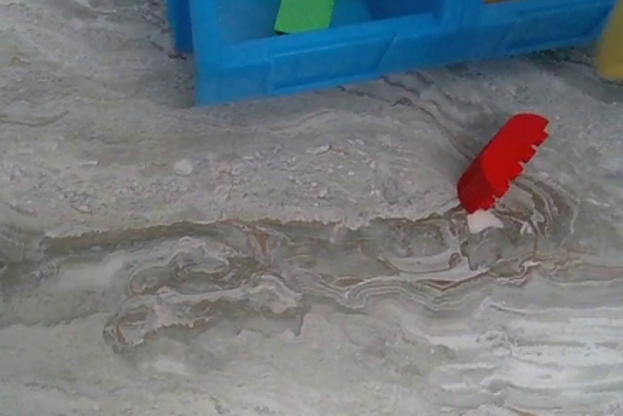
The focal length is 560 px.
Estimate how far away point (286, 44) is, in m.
0.292
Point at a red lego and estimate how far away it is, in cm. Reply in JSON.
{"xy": [501, 163], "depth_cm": 31.0}
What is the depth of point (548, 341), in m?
0.306
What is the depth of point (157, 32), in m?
0.364
